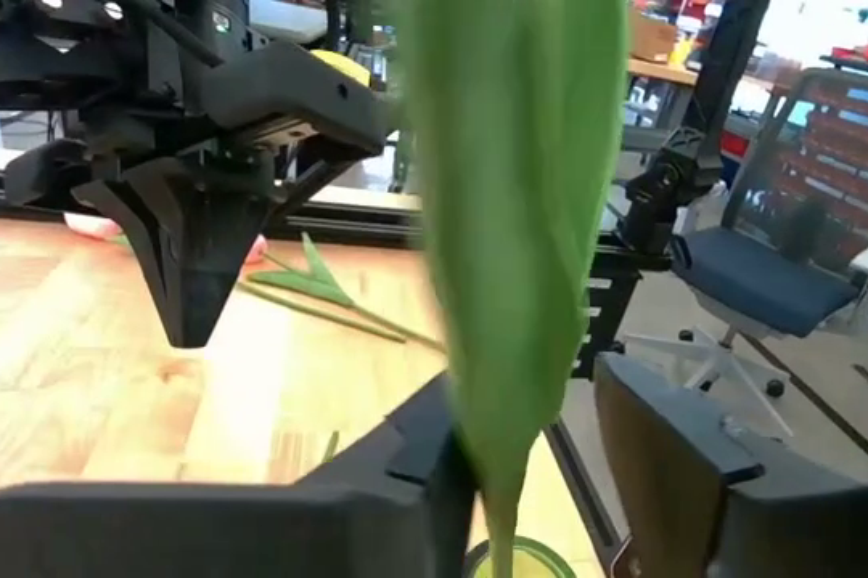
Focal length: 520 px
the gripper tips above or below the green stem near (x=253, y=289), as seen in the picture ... Below
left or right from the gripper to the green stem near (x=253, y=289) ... Left
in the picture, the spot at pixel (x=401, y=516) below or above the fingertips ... Below
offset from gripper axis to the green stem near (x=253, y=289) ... 228 mm to the left, 102 mm down
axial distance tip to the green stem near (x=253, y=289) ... 347 mm
